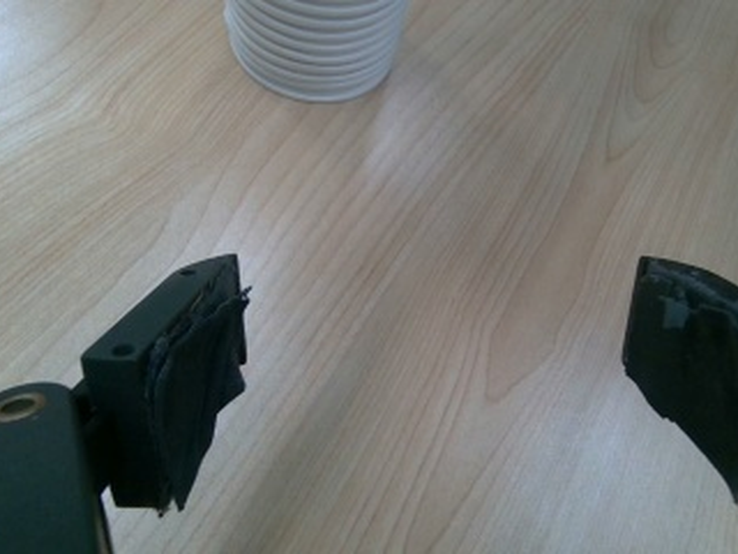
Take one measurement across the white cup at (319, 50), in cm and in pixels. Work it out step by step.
True span ≈ 6.6 cm
Edges: (234, 50), (395, 50)
Apparent span = 395 − 234 = 161 px
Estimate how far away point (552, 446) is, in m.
0.170
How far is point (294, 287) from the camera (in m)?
0.175
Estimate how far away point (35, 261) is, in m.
0.162
